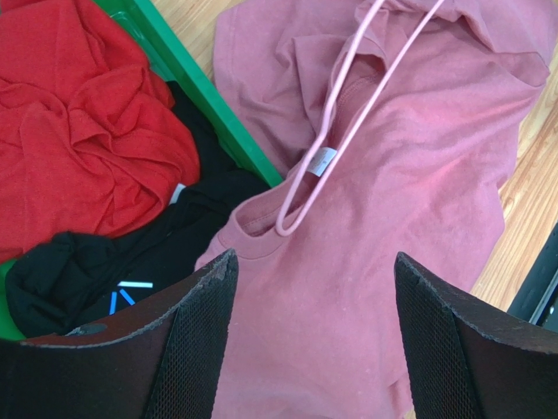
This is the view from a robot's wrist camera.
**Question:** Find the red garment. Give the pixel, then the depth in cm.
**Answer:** (x=62, y=122), 30 cm

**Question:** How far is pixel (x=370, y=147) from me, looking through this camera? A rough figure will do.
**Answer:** 33 cm

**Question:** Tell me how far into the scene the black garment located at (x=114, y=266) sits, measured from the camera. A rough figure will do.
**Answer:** 31 cm

